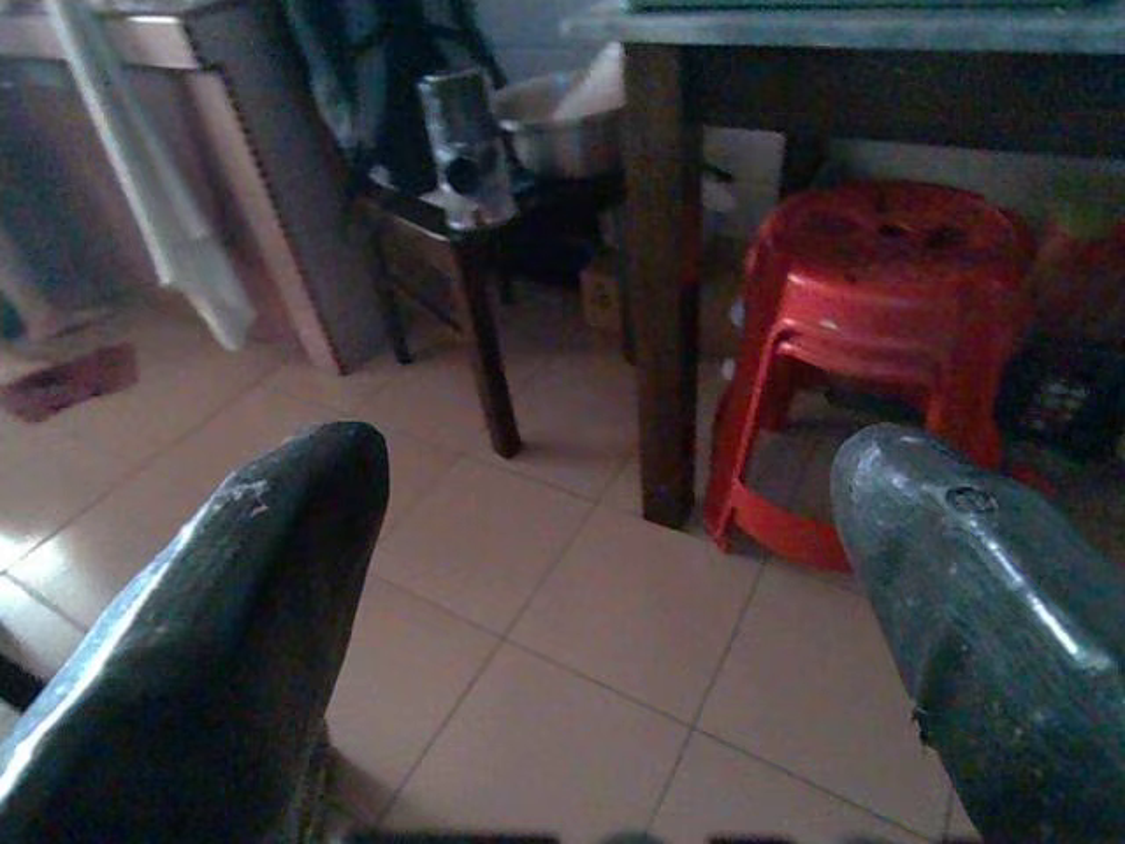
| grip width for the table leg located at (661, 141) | 7.7 cm |
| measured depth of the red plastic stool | 70.9 cm |
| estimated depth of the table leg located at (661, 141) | 68.5 cm |
